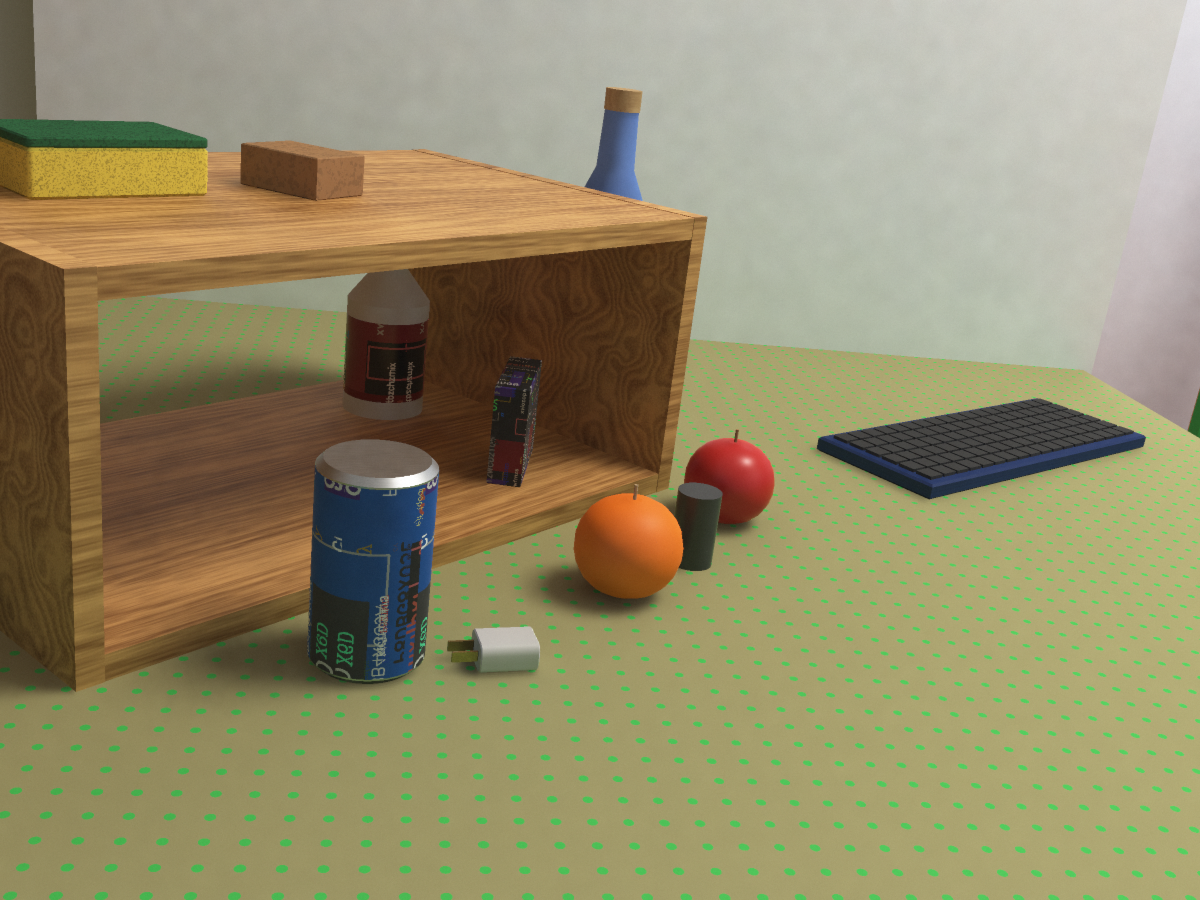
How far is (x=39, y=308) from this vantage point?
23.51 inches

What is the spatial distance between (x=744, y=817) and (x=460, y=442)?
486mm

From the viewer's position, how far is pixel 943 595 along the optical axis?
88.8 centimetres

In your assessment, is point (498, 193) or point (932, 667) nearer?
point (932, 667)

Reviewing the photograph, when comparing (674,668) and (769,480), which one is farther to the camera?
(769,480)

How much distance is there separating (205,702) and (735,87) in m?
0.991

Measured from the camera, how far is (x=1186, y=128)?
11.171 feet

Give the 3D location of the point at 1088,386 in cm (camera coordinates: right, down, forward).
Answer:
(58.8, -7.6, 150.9)

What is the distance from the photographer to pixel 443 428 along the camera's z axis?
1050mm

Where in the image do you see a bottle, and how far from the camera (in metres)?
(385, 346), 1.031 metres

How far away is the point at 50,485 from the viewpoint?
62.4cm

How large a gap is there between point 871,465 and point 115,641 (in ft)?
2.211

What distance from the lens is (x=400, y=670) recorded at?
691 millimetres

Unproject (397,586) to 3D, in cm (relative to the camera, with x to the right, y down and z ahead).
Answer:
(-10.8, 7.3, 67.0)

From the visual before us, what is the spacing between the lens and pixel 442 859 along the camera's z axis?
558mm

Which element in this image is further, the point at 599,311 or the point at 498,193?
the point at 599,311

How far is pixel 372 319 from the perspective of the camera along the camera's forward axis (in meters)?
1.024

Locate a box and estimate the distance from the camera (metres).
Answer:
[302, 170], 0.820 metres

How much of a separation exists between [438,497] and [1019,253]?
0.917m
